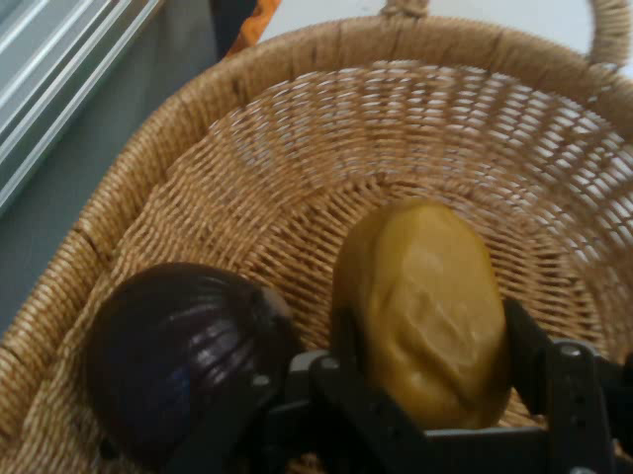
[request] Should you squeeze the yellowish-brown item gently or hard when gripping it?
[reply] Gently
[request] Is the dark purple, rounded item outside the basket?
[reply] No, the dark purple item is inside the basket.
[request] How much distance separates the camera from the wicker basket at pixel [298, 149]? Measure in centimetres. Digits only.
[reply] 32.6
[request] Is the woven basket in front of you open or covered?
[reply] The woven basket is open at the top.
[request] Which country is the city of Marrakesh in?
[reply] Morocco
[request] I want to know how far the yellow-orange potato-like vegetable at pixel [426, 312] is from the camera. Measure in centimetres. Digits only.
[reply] 15.5
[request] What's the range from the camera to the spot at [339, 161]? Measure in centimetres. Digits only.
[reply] 33.3
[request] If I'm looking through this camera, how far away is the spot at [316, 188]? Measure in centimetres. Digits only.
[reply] 32.7
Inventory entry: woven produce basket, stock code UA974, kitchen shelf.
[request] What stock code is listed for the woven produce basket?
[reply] The stock code listed is UA974.
